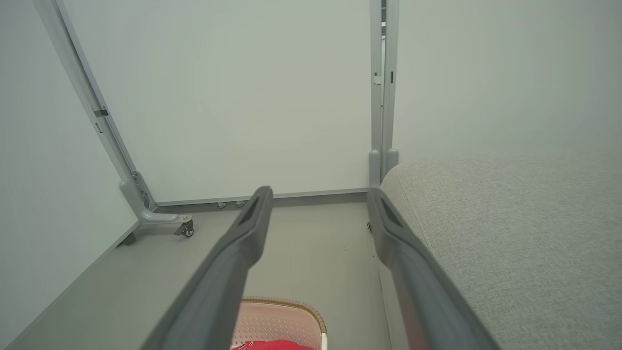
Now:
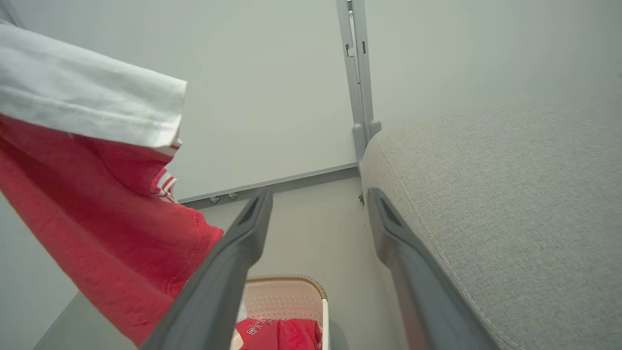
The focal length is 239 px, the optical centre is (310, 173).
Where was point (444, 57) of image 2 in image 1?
[470, 96]
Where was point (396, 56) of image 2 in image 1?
[423, 89]
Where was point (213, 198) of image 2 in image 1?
[220, 203]
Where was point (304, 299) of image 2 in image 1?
[301, 327]
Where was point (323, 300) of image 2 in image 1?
[323, 334]
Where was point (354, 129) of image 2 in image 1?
[370, 155]
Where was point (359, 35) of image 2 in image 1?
[388, 64]
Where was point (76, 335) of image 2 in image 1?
[63, 325]
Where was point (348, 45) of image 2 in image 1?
[376, 73]
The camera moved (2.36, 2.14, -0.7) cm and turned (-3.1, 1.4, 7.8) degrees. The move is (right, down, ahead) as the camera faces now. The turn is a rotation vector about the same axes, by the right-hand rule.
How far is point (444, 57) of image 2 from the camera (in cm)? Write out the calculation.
Match in image 1: (470, 96)
Lens distortion: small
With the camera's turn undone = (470, 96) rotated by (3.1, -1.4, -7.8) degrees = (452, 62)
Parallax in x = 452 - 444 = 8 px, too small to triangulate
Estimated depth ~ 77.1 cm
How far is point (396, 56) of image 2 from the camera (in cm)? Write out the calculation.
Match in image 1: (423, 89)
Lens distortion: small
With the camera's turn undone = (423, 89) rotated by (3.1, -1.4, -7.8) degrees = (405, 61)
Parallax in x = 405 - 396 = 9 px, too small to triangulate
Estimated depth ~ 76.8 cm
